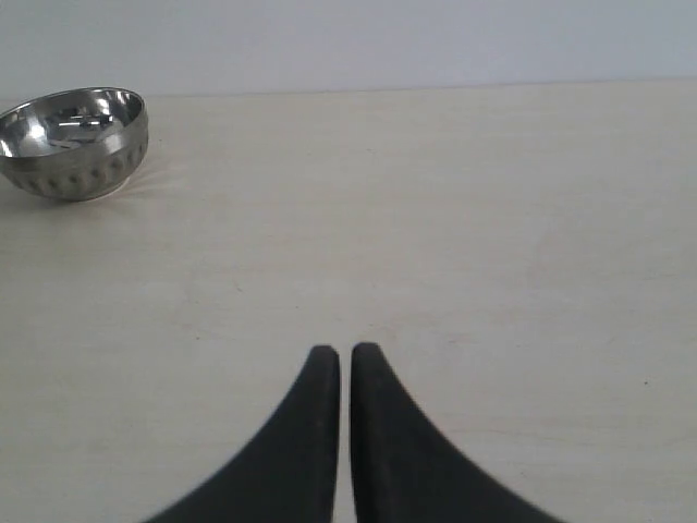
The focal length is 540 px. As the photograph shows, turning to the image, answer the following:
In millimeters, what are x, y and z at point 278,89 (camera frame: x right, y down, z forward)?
(-84, -184, 659)

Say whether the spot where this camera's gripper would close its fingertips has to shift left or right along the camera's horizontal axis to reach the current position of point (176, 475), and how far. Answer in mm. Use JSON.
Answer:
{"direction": "left", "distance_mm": 86}

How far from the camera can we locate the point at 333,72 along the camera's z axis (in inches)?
25.28

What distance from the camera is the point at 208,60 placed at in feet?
2.11

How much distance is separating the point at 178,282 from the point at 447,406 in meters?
0.21

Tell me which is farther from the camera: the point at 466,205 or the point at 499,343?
the point at 466,205

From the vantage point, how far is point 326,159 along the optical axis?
52.4 centimetres

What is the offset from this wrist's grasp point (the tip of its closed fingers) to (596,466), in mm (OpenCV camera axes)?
(123, 80, 146)

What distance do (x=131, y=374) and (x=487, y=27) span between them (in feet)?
1.67

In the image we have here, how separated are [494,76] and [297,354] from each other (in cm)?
45.0

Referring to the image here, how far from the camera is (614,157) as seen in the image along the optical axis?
19.53 inches

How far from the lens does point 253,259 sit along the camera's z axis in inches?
16.07

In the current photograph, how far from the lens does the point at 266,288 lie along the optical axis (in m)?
0.38

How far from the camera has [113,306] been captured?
14.80 inches

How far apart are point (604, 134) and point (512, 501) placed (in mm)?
538

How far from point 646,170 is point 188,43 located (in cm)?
50.2

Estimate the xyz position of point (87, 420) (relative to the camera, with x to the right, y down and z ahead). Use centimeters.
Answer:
(-14.5, 10.1, 30.4)

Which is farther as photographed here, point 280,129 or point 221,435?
point 280,129

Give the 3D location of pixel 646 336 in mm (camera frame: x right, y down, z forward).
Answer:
(182, 58, 330)

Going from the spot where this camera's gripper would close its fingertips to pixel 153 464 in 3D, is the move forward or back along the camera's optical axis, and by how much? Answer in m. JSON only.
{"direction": "forward", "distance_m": 0.160}

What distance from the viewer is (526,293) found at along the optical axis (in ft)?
1.19

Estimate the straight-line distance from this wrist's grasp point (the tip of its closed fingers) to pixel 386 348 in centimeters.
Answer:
21.6

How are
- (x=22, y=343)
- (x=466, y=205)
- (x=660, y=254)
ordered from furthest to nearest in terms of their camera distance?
(x=466, y=205) > (x=660, y=254) > (x=22, y=343)

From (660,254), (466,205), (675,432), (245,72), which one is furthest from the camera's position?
(245,72)

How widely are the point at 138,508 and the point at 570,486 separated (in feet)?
0.68

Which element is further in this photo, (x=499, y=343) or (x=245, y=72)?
(x=245, y=72)

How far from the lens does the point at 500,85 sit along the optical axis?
0.64 metres
